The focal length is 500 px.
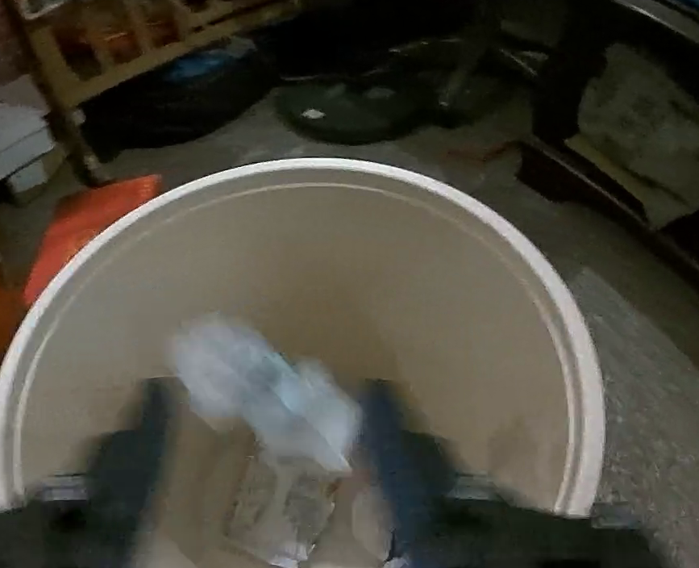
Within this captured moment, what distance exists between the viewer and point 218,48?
98.6cm

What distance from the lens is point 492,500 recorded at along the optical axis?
0.077 m

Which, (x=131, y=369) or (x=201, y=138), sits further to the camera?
(x=201, y=138)

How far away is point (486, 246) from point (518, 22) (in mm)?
1057

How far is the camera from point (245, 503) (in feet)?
1.204

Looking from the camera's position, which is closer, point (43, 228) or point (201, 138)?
point (43, 228)

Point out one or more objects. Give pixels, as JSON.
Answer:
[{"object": "crumpled plastic wrapper", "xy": [263, 381]}]

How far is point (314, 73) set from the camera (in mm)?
1111

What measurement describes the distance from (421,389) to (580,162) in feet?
2.136

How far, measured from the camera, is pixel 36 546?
2.21 inches

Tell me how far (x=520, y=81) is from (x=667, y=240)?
0.575m

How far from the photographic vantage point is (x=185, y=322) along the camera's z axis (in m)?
0.292

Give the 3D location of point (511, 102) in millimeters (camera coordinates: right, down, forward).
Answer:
(396, -415, 1081)

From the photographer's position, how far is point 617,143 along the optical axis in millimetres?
695

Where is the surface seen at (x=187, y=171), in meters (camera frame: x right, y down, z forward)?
(-0.335, -0.237, 0.985)

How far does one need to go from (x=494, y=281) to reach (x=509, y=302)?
0.012 metres

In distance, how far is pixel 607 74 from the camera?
67.5cm

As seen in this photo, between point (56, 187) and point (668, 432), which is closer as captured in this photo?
point (668, 432)
